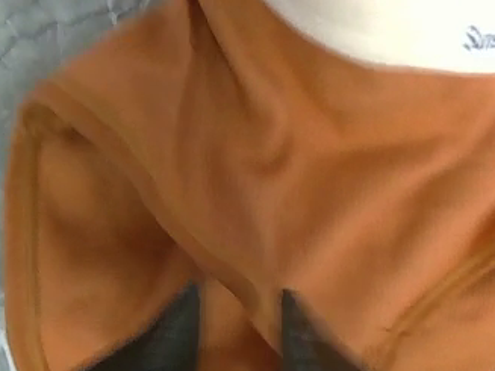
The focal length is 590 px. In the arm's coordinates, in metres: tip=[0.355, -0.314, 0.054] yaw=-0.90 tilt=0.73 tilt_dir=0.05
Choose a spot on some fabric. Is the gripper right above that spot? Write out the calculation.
Fabric: at (380, 106)
Spot straight below the gripper: (212, 274)
Gap right in the image: about 0.059 m
Gap up in the image: about 0.042 m
Image right, in the arm's axes = (cos(yaw), sin(yaw)) = (cos(-0.90), sin(-0.90)) = (0.622, -0.783)
Image up, in the arm's axes = (-sin(yaw), cos(yaw)) = (0.783, 0.622)
Move = gap right * image right + gap up * image up = 0.059 * (0.622, -0.783) + 0.042 * (0.783, 0.622) = (0.070, -0.020) m
Goal = tip + move = (0.355, -0.314) + (0.070, -0.020) = (0.425, -0.334) m
Distance to move = sqrt(0.070^2 + (-0.020)^2) = 0.073 m
Lined up (within 0.02 m)? 0.073 >= 0.02, so no
